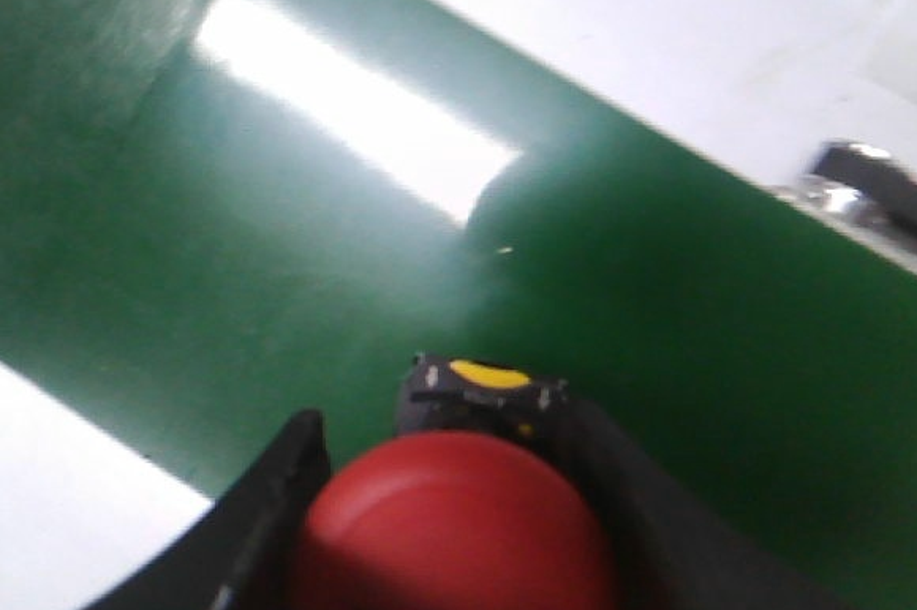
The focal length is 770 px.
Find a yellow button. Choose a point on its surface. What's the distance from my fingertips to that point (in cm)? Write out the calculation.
Where the fingertips would meet: pixel (453, 467), depth: about 11.7 cm
Yellow button: pixel (490, 376), depth: about 11.3 cm
Forward = object depth - fingertip depth = 11.3 - 11.7 = -0.4 cm
Right of the fingertips: about 0.6 cm
Down from the fingertips: about -1.4 cm
Straight-line distance = sqrt(forward^2 + right^2 + down^2) = sqrt((-0.4)^2 + 0.6^2 + (-1.4)^2) = 1.6 cm
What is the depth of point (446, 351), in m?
0.202
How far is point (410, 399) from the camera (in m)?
0.115
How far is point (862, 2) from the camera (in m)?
0.251
